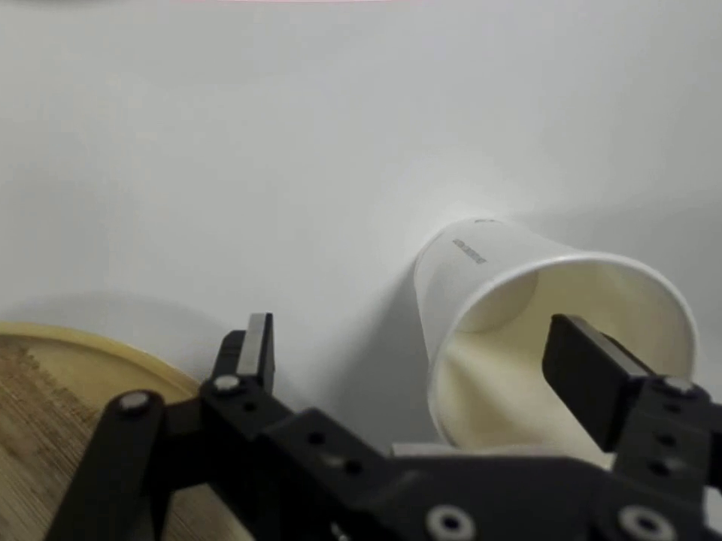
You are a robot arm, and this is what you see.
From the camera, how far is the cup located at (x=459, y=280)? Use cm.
roughly 17.4 centimeters
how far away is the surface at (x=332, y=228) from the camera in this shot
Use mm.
roughly 233 millimeters
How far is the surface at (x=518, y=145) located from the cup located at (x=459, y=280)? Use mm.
roughly 87 millimeters
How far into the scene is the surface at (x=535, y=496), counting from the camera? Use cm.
roughly 8.2 centimeters
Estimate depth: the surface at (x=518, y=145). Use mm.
roughly 229 millimeters
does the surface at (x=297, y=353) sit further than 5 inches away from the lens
yes
